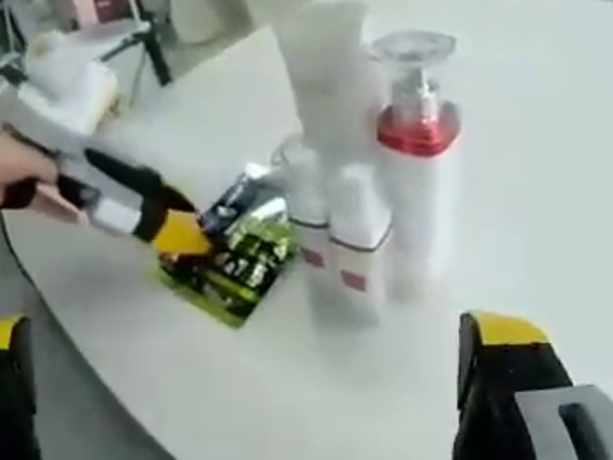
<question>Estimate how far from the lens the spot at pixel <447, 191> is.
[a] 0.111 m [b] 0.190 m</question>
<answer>b</answer>
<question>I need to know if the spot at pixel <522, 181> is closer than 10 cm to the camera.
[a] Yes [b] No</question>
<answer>b</answer>
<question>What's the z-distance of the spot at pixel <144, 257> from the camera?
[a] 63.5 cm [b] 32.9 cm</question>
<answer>b</answer>
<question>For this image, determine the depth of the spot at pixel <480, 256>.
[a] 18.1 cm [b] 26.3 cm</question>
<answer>b</answer>
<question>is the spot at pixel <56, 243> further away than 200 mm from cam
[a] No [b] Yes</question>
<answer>b</answer>
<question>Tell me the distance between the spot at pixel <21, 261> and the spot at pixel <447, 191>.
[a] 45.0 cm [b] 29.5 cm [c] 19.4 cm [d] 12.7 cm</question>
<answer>a</answer>
